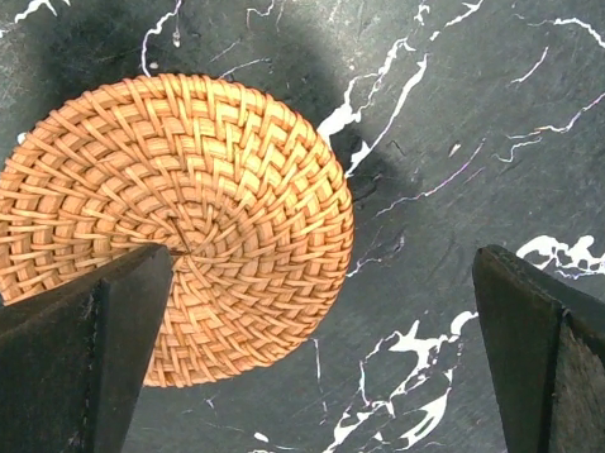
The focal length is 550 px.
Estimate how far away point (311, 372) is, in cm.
19.1
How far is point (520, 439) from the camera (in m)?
0.11
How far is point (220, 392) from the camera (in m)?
0.18
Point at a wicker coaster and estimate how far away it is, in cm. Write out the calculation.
Position in the image: (176, 162)
Endpoints: (28, 136), (327, 309)
Apparent span = √((327 − 28)² + (309 − 136)²) = 345 px
Actual span ≈ 8.3 cm
Depth = focal length × actual span / apparent span = 550 × 8.3 / 345 = 13.2 cm
